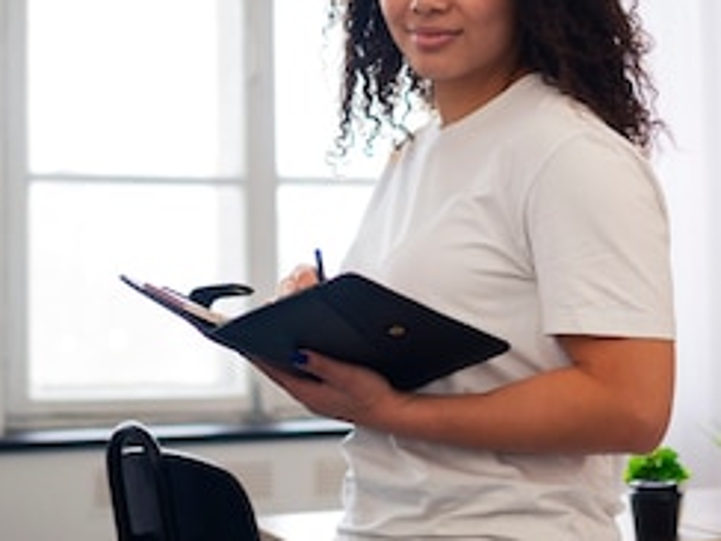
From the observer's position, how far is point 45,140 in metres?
4.13

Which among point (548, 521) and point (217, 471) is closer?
point (548, 521)

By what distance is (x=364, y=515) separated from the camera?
1.64 m

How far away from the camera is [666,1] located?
4255mm

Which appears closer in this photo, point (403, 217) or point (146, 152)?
point (403, 217)

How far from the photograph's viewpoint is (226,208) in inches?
168

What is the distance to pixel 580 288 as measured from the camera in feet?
4.88

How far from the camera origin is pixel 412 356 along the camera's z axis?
5.05 feet

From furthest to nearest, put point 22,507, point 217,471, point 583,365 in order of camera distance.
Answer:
point 22,507, point 217,471, point 583,365

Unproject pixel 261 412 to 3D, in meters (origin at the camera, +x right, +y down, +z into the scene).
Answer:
(-0.25, 0.36, 4.23)

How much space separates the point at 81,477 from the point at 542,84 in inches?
97.8

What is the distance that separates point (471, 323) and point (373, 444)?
0.52 feet

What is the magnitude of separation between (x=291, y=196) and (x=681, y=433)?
1185 mm

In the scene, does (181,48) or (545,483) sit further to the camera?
(181,48)

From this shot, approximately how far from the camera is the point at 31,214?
13.5 feet

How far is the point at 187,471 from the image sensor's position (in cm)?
221

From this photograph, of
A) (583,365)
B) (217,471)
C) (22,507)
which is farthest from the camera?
(22,507)

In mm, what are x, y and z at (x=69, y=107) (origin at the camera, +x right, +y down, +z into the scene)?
(-711, -402, 4141)

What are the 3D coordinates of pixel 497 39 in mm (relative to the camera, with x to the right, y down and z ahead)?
(142, -239, 1692)

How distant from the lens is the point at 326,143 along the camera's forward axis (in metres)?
4.34

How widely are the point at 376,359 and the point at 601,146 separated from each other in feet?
0.96

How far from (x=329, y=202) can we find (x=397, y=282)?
2.70 metres

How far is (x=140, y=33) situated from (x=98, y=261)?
22.9 inches
